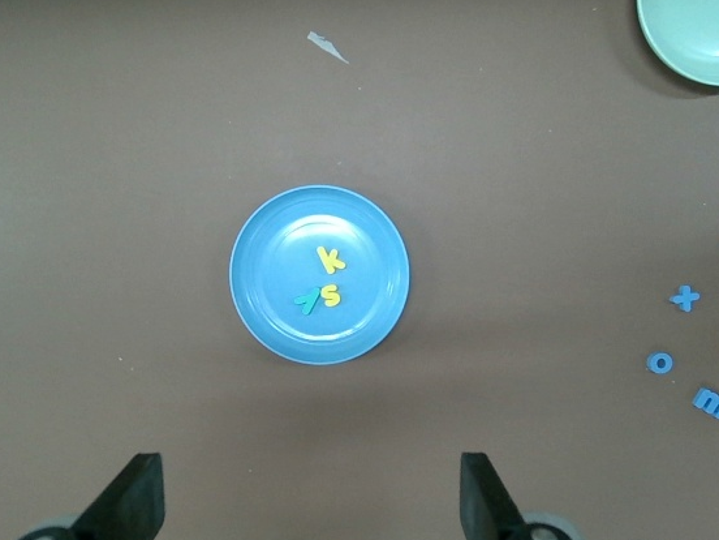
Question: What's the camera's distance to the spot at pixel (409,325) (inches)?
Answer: Estimated at 22.9 in.

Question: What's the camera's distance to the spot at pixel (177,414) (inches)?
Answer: Estimated at 23.1 in.

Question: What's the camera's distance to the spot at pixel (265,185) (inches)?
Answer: Estimated at 22.5 in.

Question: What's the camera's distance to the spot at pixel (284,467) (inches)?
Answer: Estimated at 23.3 in.

